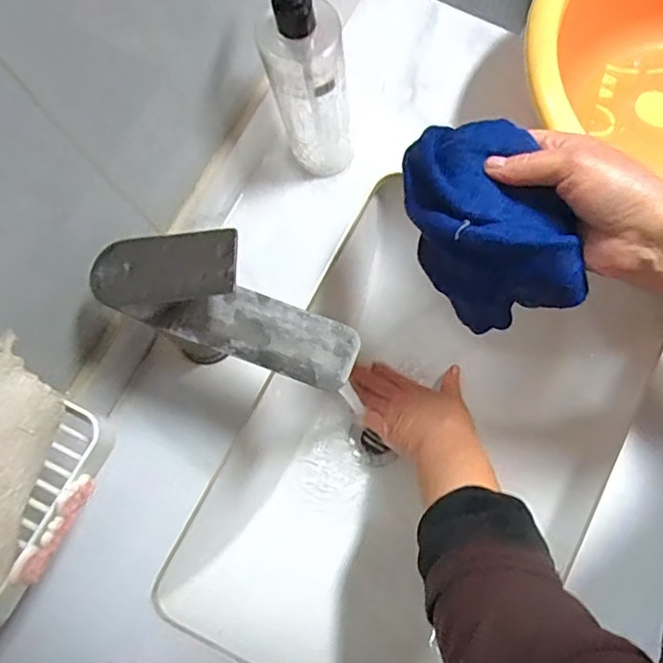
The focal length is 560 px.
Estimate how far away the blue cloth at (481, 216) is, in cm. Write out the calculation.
Opposite edges: (452, 127), (505, 330)
Physical span ≈ 14.8 cm
Span in the image = √((505 - 452)² + (330 - 127)²) = 210 px
Depth = focal length × physical span / span in the image = 560 × 14.8 / 210 = 39.5 cm
